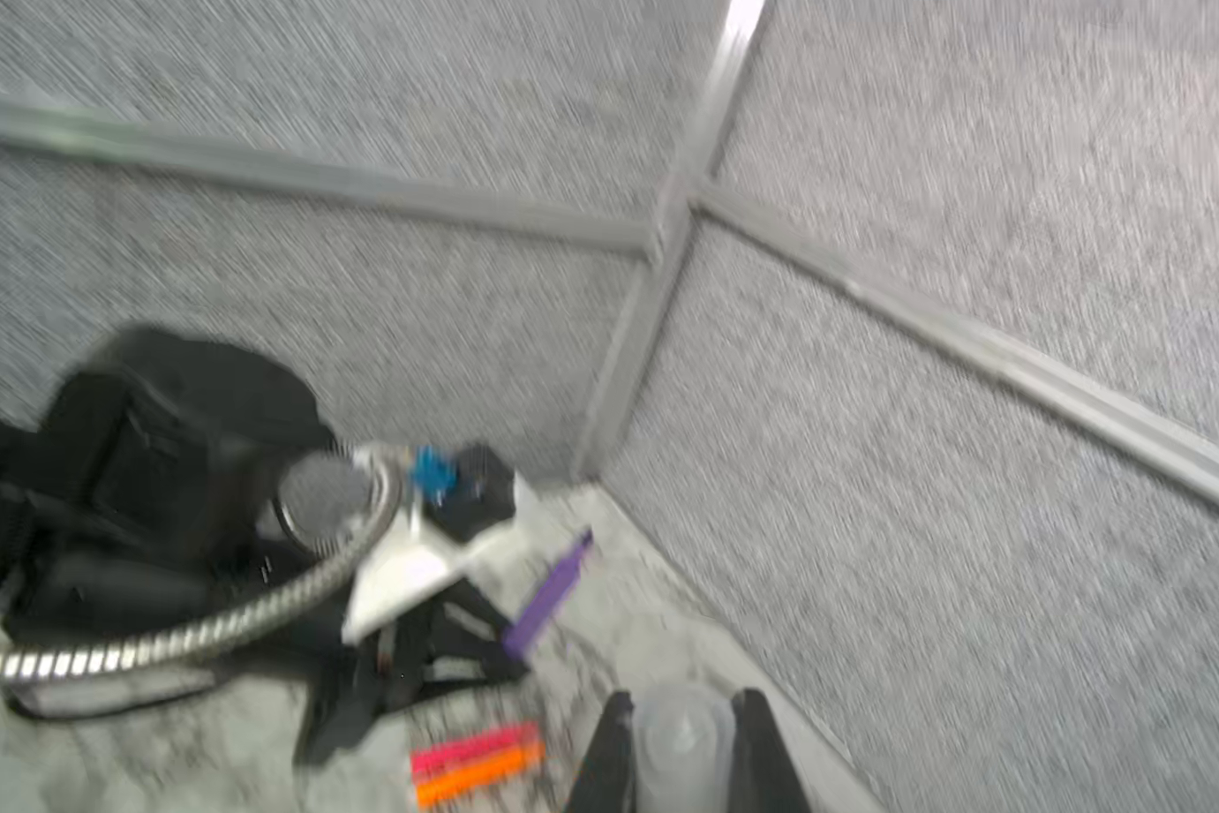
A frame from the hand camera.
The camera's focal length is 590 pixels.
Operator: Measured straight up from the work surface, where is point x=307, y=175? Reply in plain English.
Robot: Relative to the work surface, the height of point x=307, y=175 is 373 millimetres.
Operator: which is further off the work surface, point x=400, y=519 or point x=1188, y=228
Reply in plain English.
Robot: Of point x=400, y=519 and point x=1188, y=228, point x=1188, y=228 is higher.
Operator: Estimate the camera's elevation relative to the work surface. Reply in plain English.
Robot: The camera is 547 millimetres above the work surface.
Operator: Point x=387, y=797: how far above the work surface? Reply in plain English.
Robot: Relative to the work surface, the height of point x=387, y=797 is 0 millimetres.
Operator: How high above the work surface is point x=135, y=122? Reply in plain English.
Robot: Measured up from the work surface, point x=135, y=122 is at 385 millimetres.
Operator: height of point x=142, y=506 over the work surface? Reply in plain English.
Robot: Point x=142, y=506 is 367 millimetres above the work surface.
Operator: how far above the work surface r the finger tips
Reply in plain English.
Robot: The fingertips are 468 millimetres off the work surface.
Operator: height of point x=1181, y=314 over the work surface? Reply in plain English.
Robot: Point x=1181, y=314 is 557 millimetres above the work surface.
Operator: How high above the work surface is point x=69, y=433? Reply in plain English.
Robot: Measured up from the work surface, point x=69, y=433 is at 386 millimetres.
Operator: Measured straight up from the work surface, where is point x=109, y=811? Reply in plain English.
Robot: Point x=109, y=811 is 0 millimetres above the work surface.
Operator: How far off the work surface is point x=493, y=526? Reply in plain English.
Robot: Relative to the work surface, the height of point x=493, y=526 is 373 millimetres.
